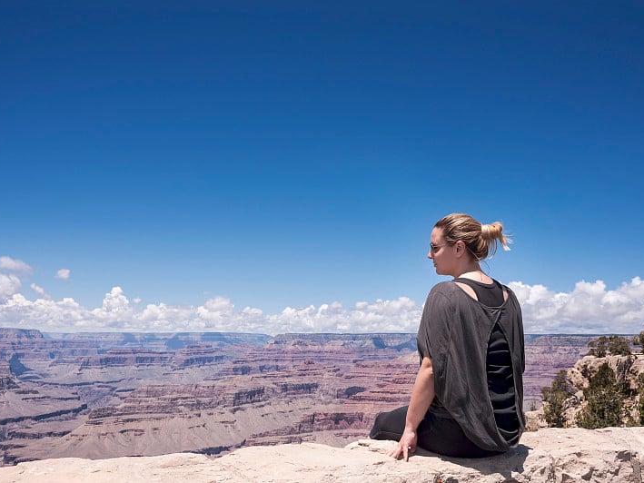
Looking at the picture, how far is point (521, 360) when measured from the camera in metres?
3.61

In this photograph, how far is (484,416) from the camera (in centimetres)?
320

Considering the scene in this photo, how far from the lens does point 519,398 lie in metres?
3.48

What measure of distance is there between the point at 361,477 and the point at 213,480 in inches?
34.1

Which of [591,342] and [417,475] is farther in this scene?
[591,342]

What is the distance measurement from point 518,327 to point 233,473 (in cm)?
219

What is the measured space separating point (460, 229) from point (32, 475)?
10.1 ft

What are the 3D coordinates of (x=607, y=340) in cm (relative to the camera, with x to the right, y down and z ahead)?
(1556, 544, 2665)

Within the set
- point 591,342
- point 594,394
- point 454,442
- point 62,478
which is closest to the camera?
point 62,478

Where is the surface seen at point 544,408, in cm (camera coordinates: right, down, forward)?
(965, 723, 2116)

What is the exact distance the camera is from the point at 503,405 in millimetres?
3387

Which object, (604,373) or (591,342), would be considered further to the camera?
(591,342)

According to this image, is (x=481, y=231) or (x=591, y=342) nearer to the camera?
(x=481, y=231)

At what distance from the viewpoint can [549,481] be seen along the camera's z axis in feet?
11.4

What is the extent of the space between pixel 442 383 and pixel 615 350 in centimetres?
2466

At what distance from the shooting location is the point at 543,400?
953 inches

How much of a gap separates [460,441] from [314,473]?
3.44ft

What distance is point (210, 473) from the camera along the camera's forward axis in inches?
116

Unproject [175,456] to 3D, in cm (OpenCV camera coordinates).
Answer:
(-96, 141, 319)

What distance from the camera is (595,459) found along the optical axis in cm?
367

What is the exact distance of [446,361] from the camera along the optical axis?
3154 millimetres

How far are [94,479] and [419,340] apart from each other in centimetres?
214

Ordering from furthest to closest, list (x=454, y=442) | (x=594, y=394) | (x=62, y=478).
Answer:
1. (x=594, y=394)
2. (x=454, y=442)
3. (x=62, y=478)
